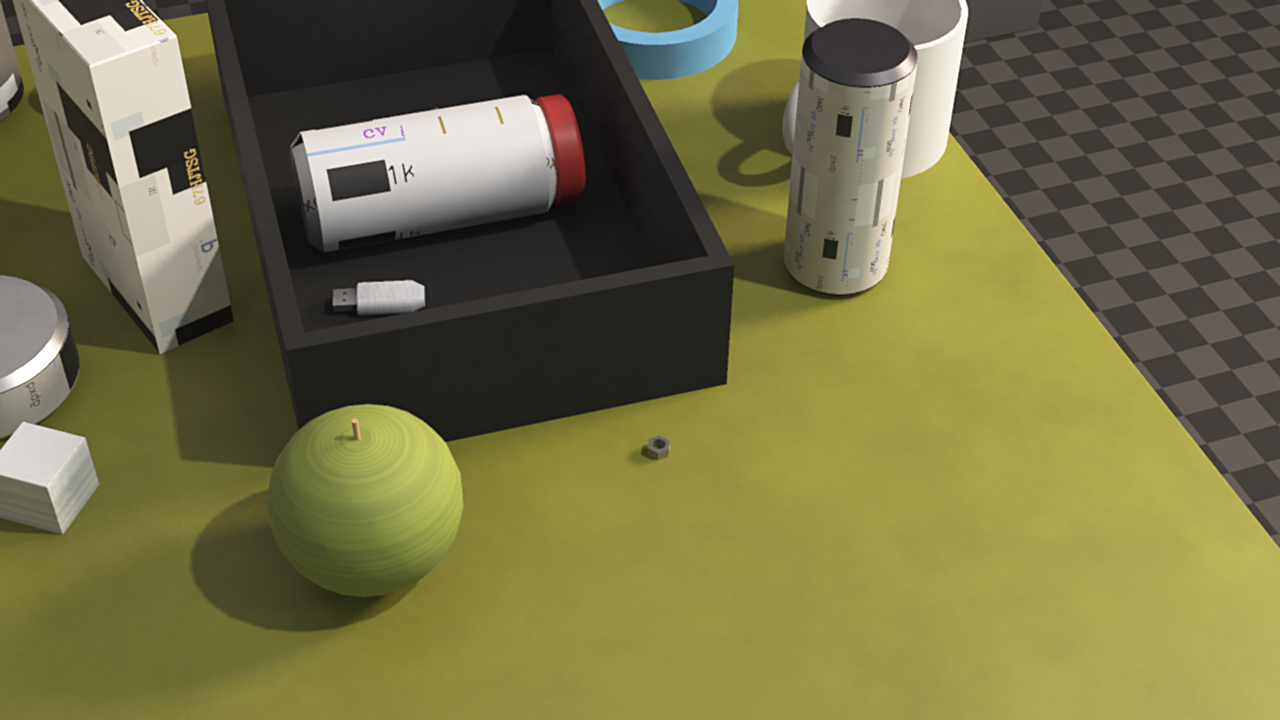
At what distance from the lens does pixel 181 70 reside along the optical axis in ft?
2.51

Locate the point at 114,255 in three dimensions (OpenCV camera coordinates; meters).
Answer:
(-0.250, -0.050, 0.841)

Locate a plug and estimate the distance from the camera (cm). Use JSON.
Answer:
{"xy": [380, 298], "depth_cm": 86.2}

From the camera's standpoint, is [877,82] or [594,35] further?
[594,35]

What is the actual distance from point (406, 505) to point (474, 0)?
39.5cm

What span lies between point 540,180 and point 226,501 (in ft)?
0.75

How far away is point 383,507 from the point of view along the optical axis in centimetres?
69.9

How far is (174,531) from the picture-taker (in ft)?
2.53

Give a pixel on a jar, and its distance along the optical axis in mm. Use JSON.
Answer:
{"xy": [437, 170], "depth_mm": 872}

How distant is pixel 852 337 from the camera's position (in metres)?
0.86

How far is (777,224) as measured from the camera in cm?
92.7

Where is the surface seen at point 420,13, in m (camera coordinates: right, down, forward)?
(-0.124, -0.195, 0.994)

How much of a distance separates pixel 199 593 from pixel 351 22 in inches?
14.73

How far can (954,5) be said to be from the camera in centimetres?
93.9

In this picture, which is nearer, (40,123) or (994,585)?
(994,585)

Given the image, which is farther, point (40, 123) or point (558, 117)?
point (40, 123)

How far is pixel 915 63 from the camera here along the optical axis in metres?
0.81

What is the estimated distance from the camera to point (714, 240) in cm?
80.1

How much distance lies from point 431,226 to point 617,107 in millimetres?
114
